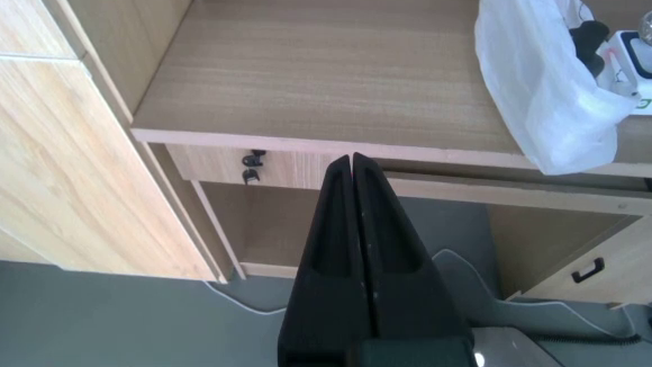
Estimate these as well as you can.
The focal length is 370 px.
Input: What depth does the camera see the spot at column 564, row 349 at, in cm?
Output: Close to 104.1 centimeters.
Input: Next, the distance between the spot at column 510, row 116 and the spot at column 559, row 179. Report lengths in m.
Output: It comes to 0.186 meters.
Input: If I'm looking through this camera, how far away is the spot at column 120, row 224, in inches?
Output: Somewhere near 30.0 inches.
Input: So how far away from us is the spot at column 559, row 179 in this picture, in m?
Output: Approximately 0.603 meters.
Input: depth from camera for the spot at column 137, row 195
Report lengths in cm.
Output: About 66.0 centimeters from the camera.
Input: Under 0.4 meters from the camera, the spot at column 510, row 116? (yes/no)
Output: no
